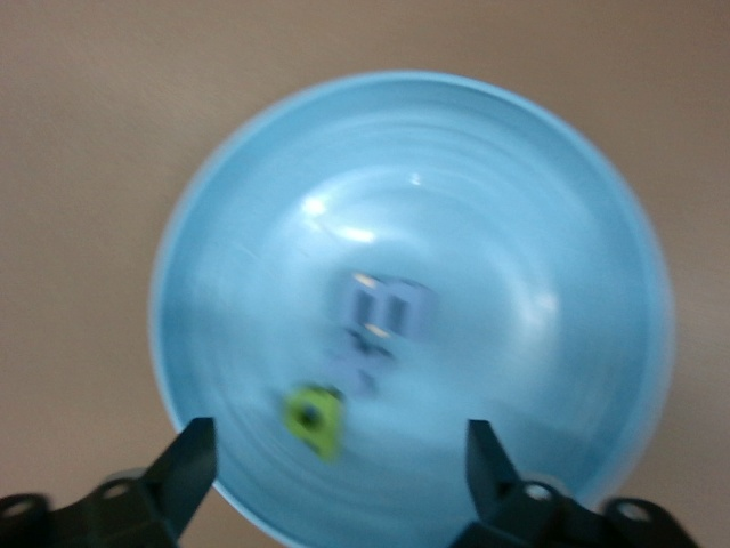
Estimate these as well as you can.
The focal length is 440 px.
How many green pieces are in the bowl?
One

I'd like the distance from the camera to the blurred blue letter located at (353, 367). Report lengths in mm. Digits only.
193

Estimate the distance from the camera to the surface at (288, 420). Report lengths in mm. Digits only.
195

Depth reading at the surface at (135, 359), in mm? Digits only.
206

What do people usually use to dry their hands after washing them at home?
A towel

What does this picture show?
A blurry view from above of a light blue bowl on a brownish surface, holding a green piece and some bluish-purple pieces, with black gripper fingers at the bottom edge.

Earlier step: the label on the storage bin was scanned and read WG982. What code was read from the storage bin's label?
The label read WG982.

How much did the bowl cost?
Can't tell from the photo

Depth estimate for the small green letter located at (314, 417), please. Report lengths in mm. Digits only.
196

